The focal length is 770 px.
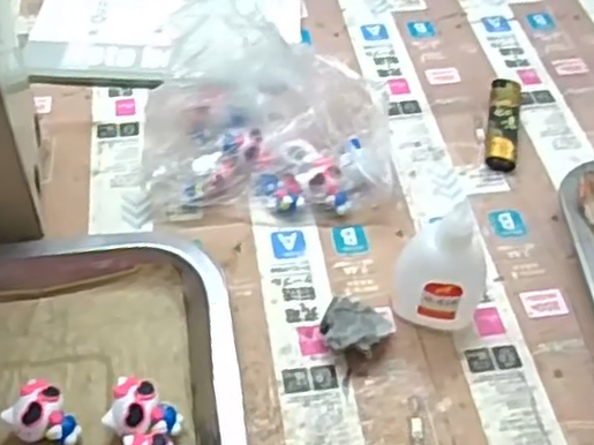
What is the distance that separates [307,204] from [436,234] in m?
0.10

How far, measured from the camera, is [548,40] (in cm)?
57.4

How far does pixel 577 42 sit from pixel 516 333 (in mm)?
263

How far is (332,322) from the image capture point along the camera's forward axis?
397mm

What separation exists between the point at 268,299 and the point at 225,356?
0.185 feet

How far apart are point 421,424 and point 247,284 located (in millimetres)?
115

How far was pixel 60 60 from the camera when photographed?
0.53 m

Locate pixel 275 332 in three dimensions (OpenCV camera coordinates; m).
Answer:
(-0.012, 0.057, 0.411)

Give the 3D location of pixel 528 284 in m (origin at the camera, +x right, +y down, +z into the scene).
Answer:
(0.129, 0.033, 0.442)

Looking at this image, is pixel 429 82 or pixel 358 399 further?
pixel 429 82

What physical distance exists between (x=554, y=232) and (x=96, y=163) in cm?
28.1

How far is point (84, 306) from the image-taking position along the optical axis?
41.0cm

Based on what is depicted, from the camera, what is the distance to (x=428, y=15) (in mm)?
588

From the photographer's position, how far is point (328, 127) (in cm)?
46.2

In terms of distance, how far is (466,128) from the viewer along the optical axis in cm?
51.5

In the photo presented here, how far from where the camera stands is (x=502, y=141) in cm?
49.2

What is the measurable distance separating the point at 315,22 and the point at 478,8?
130mm

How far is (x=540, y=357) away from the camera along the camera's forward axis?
417 millimetres

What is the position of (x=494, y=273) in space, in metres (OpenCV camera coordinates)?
(0.110, 0.027, 0.443)
